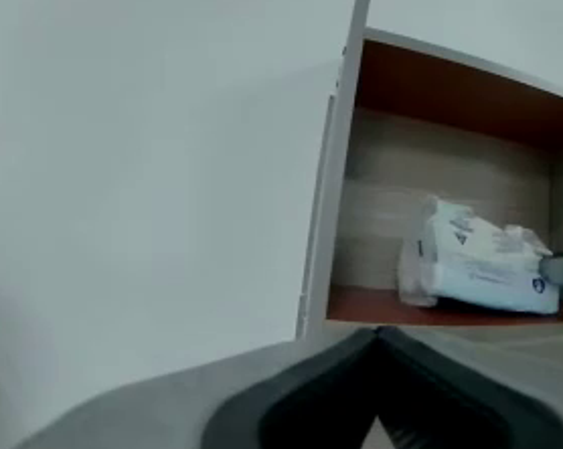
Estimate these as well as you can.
- If you measured straight from the point at 167,352 to the point at 211,49 with a ruler, what would you get? Measure in cm.
- 35.1 centimetres
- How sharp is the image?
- Somewhat blurry
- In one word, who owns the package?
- Unknown
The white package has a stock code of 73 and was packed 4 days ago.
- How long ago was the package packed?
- 4 days ago
- From where this photo was taken, how far away is the pack seen at 476,257? Measure in cm.
- 20.0 centimetres
- how far between the point at 343,27 and the pack seen at 476,257
Measure in cm.
- 32.0 centimetres
- Where along the depth axis is the point at 343,27, counting from the camera? Measure in cm.
- 33.5 centimetres
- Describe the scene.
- A white plastic package with printed markings lies in an open wooden compartment with a pale frame. A large plain white surface fills the left side. Dark gripper parts show at the bottom edge.
